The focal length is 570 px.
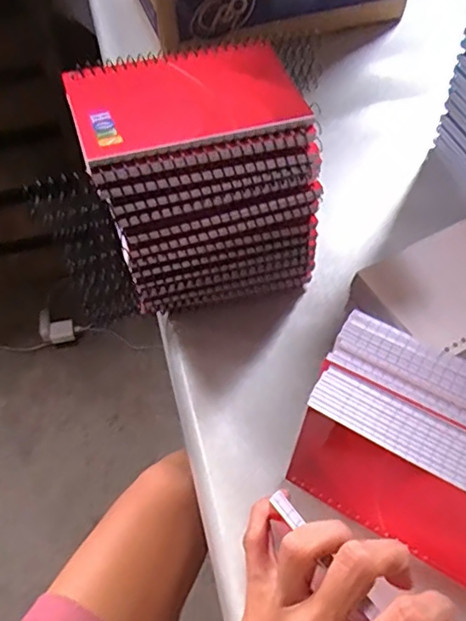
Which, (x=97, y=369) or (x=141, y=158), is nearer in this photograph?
(x=141, y=158)

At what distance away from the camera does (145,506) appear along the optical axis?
1.666ft

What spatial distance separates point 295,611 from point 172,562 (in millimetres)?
271

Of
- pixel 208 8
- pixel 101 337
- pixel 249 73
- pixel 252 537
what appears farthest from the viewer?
pixel 101 337

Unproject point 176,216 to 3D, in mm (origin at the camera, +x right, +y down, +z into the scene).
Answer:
(-34, -56, 349)

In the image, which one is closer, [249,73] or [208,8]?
[249,73]

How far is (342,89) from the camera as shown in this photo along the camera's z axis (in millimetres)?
589

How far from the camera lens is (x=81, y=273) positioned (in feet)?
1.17

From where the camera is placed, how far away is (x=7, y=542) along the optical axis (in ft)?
3.63

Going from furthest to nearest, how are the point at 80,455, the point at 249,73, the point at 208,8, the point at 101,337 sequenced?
the point at 101,337, the point at 80,455, the point at 208,8, the point at 249,73

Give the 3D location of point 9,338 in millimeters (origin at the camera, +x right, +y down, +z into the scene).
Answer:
(-517, 67, 1340)

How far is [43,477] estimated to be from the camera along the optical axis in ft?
3.80

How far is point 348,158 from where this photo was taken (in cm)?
54.1

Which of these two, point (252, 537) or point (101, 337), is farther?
point (101, 337)

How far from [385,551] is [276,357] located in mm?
185

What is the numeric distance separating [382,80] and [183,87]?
34.0cm

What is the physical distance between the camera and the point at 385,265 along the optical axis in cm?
36.7

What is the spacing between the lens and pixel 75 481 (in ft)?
3.84

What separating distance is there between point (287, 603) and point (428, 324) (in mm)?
182

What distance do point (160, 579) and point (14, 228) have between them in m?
1.06

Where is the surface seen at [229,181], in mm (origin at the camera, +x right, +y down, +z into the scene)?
(-2, -76, 340)

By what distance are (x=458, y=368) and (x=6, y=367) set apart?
46.64 inches

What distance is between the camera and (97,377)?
48.83 inches
